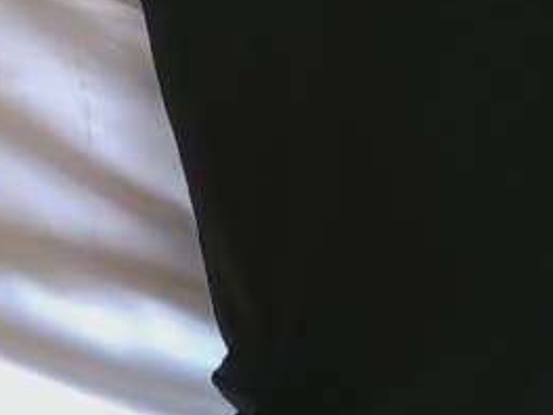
is the shirt @ column 476, row 110 behind the spot at pixel column 126, row 279 depth-wise -> yep
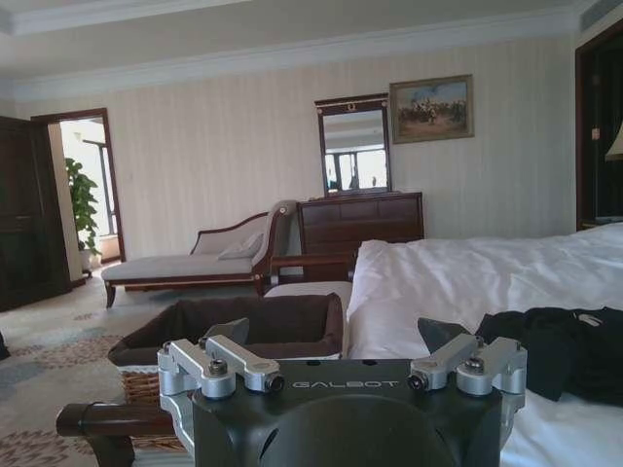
is the spot at pixel column 213, row 52 behind the basket @ column 292, row 324 depth-wise -> yep
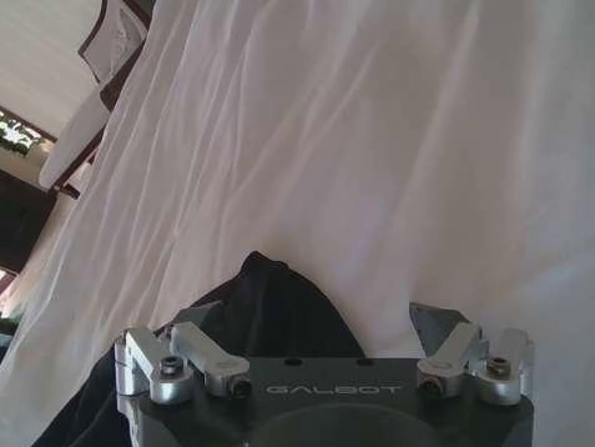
is the spot at pixel column 66, row 79 behind the dark T-shirt @ column 276, row 297 depth-wise -> yep
